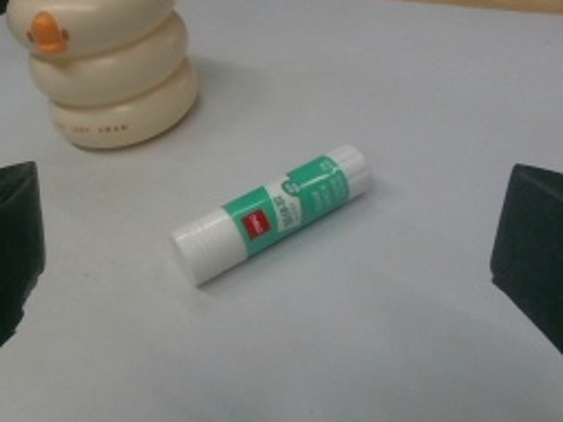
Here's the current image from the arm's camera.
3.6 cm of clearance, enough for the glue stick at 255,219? yes
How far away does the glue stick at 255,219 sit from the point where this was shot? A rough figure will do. 21 cm
